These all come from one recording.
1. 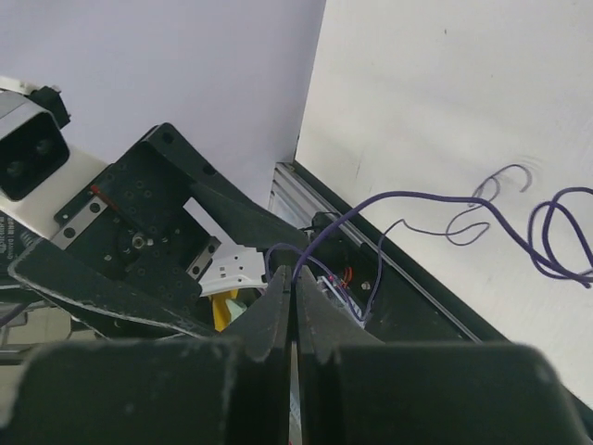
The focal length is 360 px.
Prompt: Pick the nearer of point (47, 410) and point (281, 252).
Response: point (47, 410)

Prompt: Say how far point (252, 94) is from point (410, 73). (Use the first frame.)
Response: 14.1in

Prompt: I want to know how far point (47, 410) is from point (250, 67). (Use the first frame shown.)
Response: 29.5in

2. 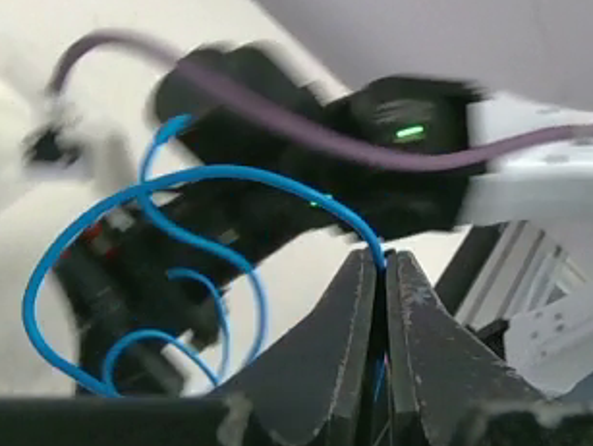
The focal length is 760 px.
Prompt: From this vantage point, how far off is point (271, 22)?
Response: 35.8in

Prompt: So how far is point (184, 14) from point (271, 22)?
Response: 4.4in

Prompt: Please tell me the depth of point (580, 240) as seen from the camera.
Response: 36.5in

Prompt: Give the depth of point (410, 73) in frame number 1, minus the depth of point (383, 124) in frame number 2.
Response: 3.4in

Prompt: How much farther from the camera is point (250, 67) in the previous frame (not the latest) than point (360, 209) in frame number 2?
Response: 12.4in

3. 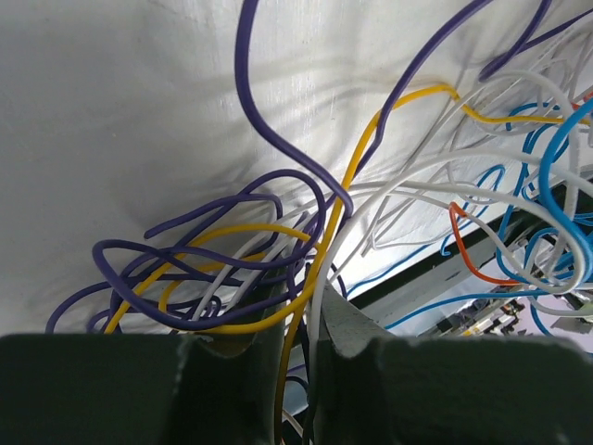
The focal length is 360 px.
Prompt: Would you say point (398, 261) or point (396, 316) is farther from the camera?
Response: point (396, 316)

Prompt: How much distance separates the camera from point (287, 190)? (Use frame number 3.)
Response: 5.0in

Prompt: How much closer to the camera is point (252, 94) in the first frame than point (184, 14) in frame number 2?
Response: 4.5in

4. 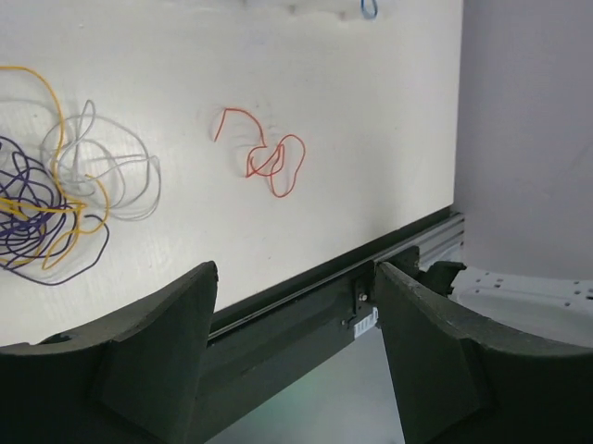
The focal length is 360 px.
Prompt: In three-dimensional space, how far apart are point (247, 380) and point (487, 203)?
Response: 25.1in

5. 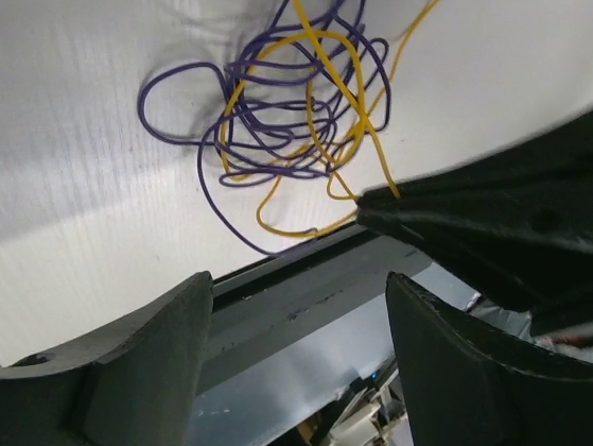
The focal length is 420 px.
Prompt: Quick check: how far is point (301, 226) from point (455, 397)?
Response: 7.9in

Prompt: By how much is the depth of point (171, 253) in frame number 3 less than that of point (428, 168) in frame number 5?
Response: 8.6in

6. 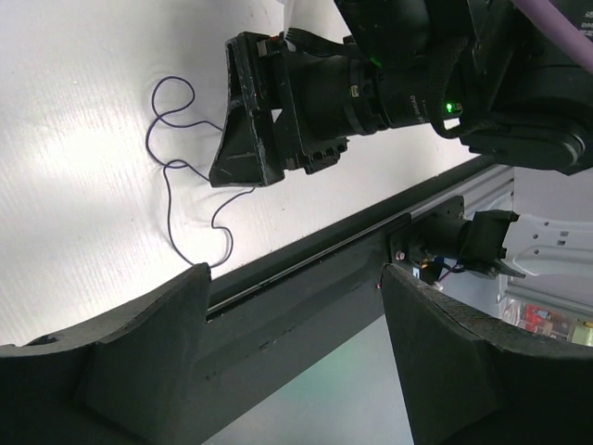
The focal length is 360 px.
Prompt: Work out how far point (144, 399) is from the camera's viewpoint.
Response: 3.4in

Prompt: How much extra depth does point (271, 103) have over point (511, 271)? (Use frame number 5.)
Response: 1.2in

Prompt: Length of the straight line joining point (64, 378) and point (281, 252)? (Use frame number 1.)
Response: 19.8in

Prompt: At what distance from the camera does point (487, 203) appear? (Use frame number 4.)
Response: 31.6in

